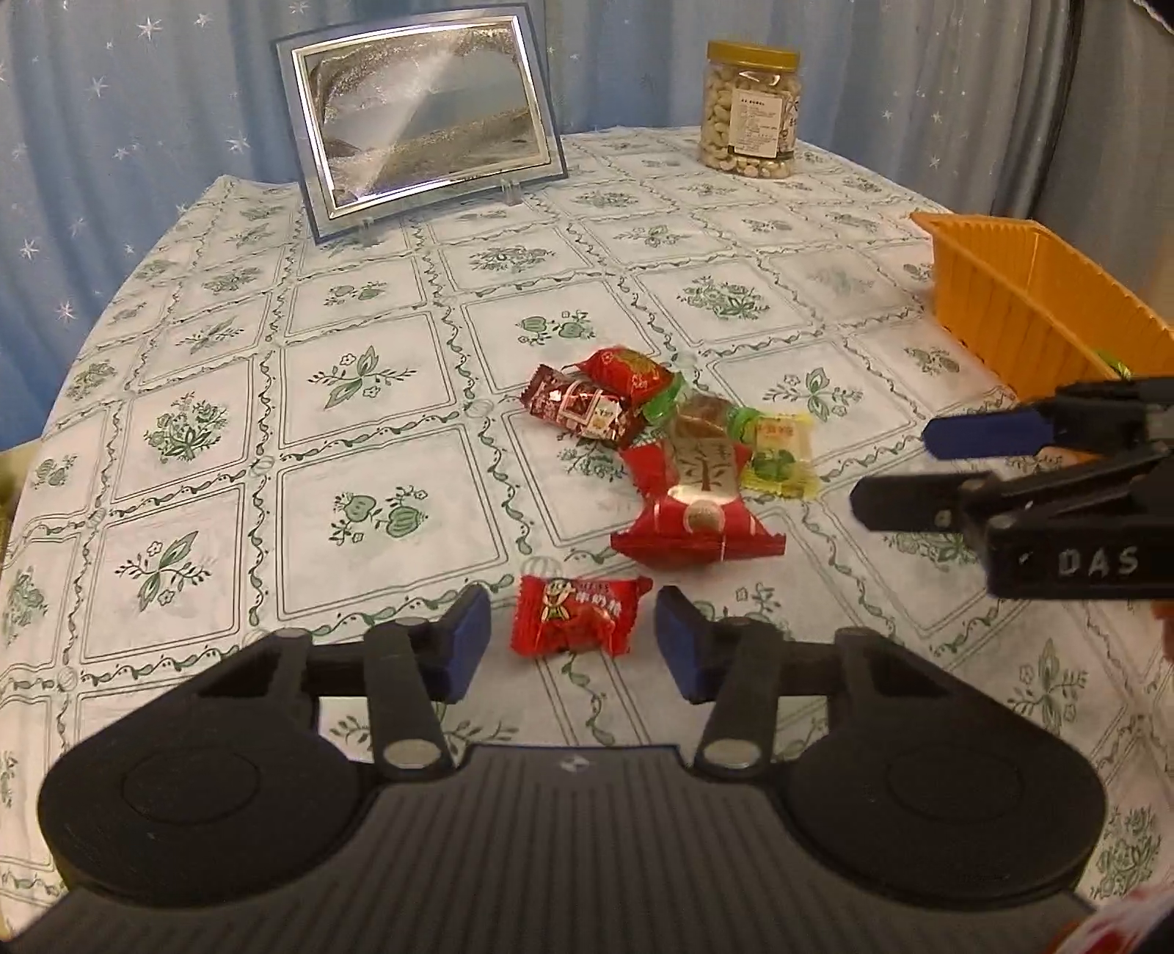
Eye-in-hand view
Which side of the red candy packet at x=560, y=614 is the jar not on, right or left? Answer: left
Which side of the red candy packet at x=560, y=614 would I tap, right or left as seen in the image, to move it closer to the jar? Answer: left
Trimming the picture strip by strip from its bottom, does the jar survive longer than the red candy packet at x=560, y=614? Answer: yes
